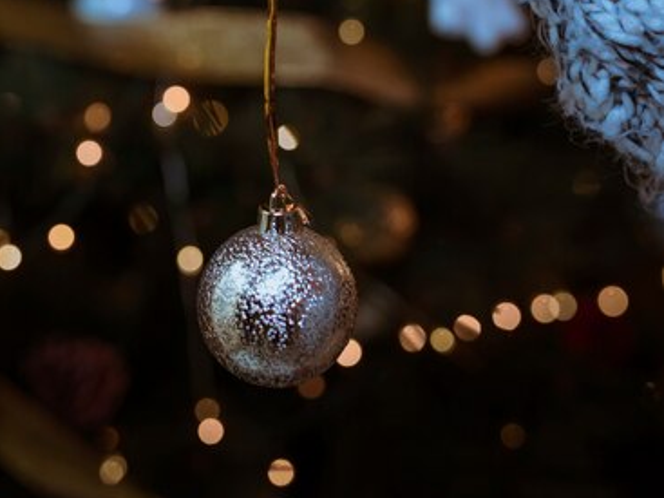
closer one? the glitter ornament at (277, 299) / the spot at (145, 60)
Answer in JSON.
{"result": "glitter ornament at (277, 299)"}

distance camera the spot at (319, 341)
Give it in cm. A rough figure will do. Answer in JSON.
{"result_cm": 79}

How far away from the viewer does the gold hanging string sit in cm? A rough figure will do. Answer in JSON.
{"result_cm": 81}

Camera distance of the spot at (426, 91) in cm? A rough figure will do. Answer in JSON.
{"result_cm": 150}

